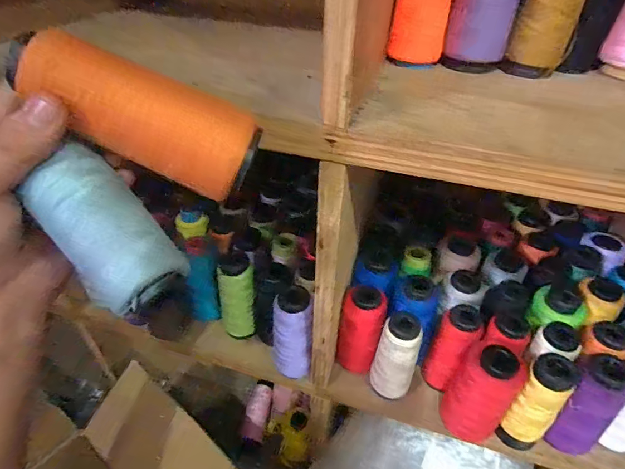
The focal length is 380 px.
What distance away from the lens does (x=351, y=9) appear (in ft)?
0.628

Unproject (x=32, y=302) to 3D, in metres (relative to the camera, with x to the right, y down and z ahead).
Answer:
(-0.161, 0.039, 0.221)

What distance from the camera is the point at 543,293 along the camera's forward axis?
1.351 feet

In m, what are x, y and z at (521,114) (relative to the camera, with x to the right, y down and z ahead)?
(0.141, -0.081, 0.260)

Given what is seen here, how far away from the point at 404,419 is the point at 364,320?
0.127m

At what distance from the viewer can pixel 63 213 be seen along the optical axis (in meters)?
0.179

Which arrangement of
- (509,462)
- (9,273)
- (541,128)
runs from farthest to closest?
(509,462) → (541,128) → (9,273)

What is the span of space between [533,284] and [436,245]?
0.358 feet

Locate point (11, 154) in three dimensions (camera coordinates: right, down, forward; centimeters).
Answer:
(-13.4, -3.6, 17.1)

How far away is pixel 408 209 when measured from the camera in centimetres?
46.4

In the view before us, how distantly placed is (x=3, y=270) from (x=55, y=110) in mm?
86

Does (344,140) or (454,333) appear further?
(454,333)

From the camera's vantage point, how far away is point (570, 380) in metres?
0.329

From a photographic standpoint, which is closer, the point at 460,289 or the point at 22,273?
the point at 22,273

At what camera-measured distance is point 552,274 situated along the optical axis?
43.2 cm

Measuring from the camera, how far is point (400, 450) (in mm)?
483

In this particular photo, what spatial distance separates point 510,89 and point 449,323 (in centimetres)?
22.0

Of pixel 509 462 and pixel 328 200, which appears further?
pixel 509 462

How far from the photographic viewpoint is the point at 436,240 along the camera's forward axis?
45.4cm

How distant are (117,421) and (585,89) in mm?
614

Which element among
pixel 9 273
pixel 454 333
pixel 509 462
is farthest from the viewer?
pixel 509 462

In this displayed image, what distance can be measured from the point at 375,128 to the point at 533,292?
0.297 meters

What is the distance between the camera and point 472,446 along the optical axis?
0.472 meters
